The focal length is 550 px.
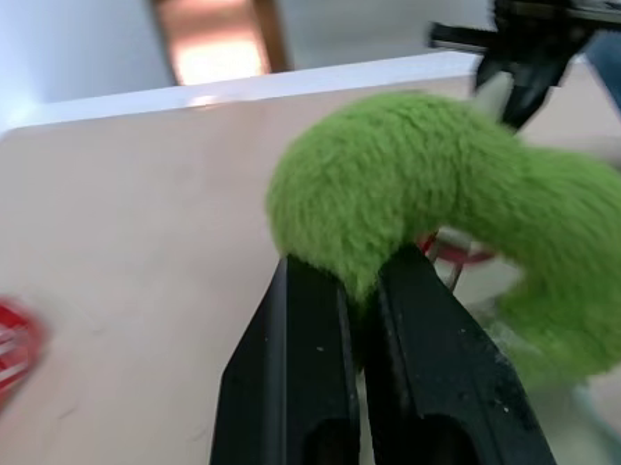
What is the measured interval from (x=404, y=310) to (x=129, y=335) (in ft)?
1.138

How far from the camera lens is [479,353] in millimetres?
66

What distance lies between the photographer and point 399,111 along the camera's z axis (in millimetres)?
82

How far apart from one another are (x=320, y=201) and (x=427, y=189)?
0.016m

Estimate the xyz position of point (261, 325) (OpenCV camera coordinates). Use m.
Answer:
(-0.006, 0.012, 0.069)

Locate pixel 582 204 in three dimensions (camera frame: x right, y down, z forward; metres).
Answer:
(0.039, -0.004, 0.080)

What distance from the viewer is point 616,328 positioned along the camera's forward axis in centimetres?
8.3

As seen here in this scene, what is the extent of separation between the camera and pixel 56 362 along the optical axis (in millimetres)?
371

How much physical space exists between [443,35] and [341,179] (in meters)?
0.275

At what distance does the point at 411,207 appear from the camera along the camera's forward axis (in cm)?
7.9

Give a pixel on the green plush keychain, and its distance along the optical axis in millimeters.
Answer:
(461, 206), 82 millimeters

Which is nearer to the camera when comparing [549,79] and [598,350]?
[598,350]

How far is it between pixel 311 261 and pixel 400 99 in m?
0.029

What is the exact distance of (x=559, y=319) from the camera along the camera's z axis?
0.086m

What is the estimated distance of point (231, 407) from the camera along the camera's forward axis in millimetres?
64

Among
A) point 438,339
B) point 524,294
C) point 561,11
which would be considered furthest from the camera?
point 561,11

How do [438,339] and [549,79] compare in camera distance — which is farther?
[549,79]

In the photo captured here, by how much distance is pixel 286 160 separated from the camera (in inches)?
3.31
